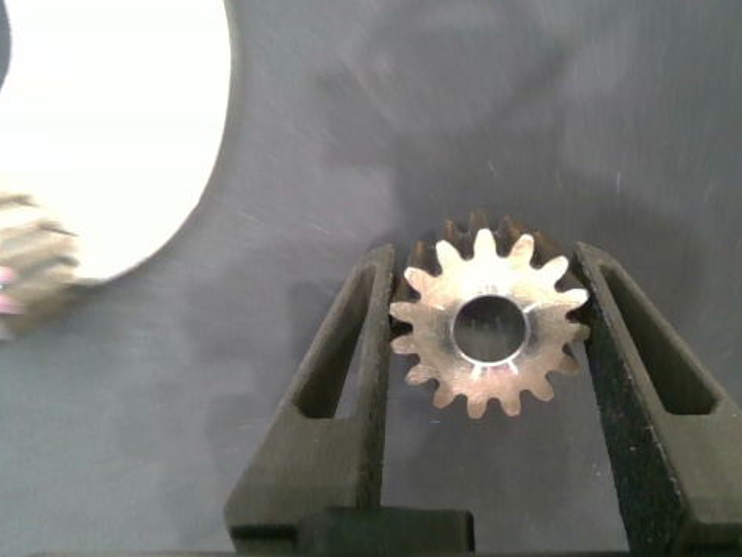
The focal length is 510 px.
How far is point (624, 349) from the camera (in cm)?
8.7
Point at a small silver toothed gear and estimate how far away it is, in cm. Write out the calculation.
Position in the image: (493, 276)
Opposite edges: (463, 395), (522, 234)
Size in pixels = sqrt((522 - 463)**2 + (395 - 234)**2) = 171 px
Physical size ~ 3.7 cm
Depth = focal length * physical size / size in pixels = 510 * 3.7 / 171 = 11.0 cm
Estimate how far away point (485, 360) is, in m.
0.114
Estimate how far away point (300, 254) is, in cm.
14.1
